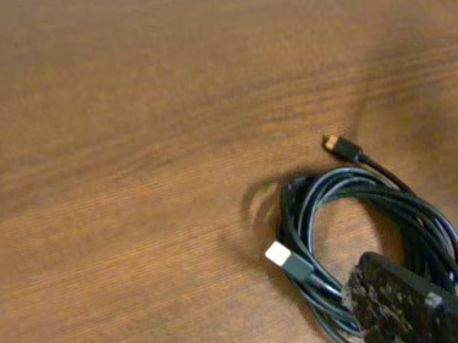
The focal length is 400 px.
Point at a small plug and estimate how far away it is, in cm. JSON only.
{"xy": [337, 145], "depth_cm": 33.2}
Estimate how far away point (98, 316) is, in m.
0.264
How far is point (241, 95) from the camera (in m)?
0.358
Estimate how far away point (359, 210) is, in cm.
31.3
